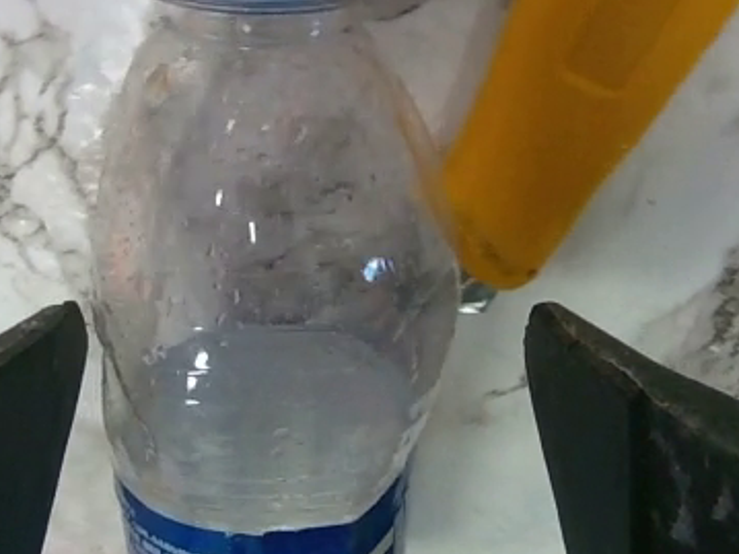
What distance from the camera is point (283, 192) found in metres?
0.11

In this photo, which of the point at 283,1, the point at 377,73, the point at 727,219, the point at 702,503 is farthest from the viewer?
the point at 727,219

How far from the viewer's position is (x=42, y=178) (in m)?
0.16

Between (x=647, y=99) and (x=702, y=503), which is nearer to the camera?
(x=702, y=503)

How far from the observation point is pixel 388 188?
11.8 cm

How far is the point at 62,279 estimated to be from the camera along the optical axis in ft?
0.58

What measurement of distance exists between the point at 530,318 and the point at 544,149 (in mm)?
39

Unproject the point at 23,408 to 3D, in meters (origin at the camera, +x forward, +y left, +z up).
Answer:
(0.122, 0.053, -0.020)

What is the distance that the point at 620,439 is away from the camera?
0.10 metres

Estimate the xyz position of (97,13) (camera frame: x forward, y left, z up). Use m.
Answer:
(0.142, 0.050, 0.048)

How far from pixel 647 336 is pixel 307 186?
0.292 ft

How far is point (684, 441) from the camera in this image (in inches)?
3.42

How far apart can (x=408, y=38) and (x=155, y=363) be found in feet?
0.23

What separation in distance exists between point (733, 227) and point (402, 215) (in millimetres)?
71

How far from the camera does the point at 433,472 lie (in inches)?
7.69

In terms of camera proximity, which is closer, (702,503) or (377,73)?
(702,503)

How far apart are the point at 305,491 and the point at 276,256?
0.04 metres

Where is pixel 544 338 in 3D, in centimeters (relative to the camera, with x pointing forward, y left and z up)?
(14.1, -3.0, -1.0)

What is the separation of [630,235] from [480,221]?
3.5cm

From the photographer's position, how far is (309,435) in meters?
0.12

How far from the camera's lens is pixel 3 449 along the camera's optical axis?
0.375ft

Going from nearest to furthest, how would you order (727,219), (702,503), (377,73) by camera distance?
(702,503)
(377,73)
(727,219)

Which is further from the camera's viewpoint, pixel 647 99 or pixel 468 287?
pixel 468 287
